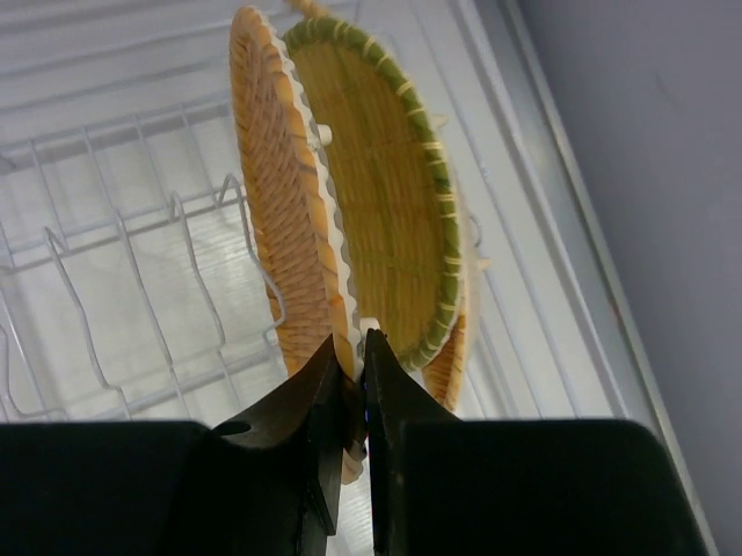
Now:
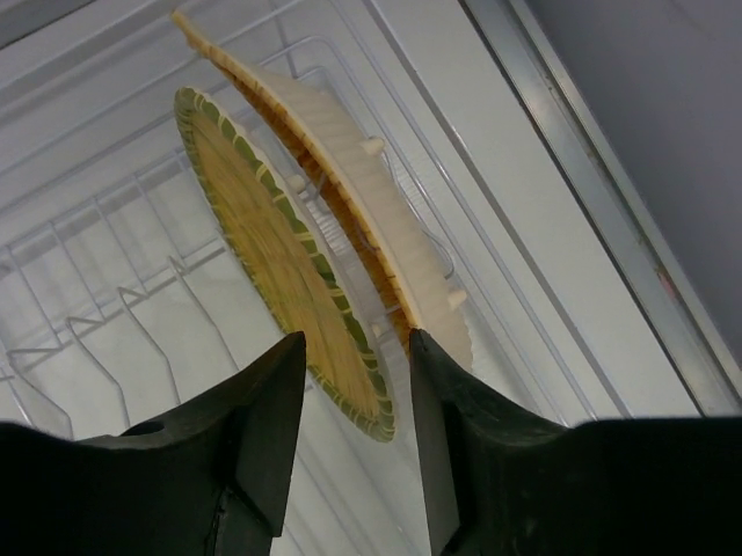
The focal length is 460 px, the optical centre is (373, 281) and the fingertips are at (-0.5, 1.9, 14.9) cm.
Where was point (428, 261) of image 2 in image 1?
[467, 228]
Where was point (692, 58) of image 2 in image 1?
[669, 128]
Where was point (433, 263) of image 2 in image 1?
[468, 232]
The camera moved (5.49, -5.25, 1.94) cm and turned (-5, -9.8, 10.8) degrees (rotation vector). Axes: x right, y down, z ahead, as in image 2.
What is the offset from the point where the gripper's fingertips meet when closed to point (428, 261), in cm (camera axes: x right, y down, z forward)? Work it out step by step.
Match in image 1: (467, 228)
Lens distortion: small
Corrected for the turn = (467, 228) rotated by (5, 9.8, -10.8) degrees = (538, 158)
Disparity in x = 538 − 428 = 110 px
Pixels from centre = 538 − 373 = 165 px
Depth = (focal length × move right − pixels from centre × move ahead) / disparity = (460 × 5.49 − 165 × 1.94) / 110 = (2525.4 − 320.1) / 110 = 2205.3 / 110 = 20.0 cm
Right of the camera = (x − centre x) × depth / focal length = (428 − 373) × 20.0 / 460 = 2.4 cm
Down from the camera = (y − centre y) × depth / focal length = (261 − 281) × 20.0 / 460 = -0.9 cm
Offset = (right, down, depth) − fingertips = (2.4, -0.9, 20.0) − (-0.5, 1.9, 14.9) = (2.9, -2.8, 5.1) cm
Would the fingertips close on that exact spot? no
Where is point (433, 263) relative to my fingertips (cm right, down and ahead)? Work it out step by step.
Match in image 1: (468, 232)
Lens distortion: small
Corrected for the turn = (468, 232) rotated by (5, 9.8, -10.8) degrees = (540, 162)
Disparity in x = 540 − 433 = 107 px
Pixels from centre = 540 − 373 = 167 px
Depth = (focal length × move right − pixels from centre × move ahead) / disparity = (460 × 5.49 − 167 × 1.94) / 107 = (2525.4 − 323.98) / 107 = 2201.42 / 107 = 20.6 cm
Right of the camera = (x − centre x) × depth / focal length = (433 − 373) × 20.6 / 460 = 2.7 cm
Down from the camera = (y − centre y) × depth / focal length = (263 − 281) × 20.6 / 460 = -0.8 cm
Offset = (right, down, depth) − fingertips = (2.7, -0.8, 20.6) − (-0.5, 1.9, 14.9) = (3.2, -2.7, 5.7) cm
Would the fingertips close on that exact spot? no
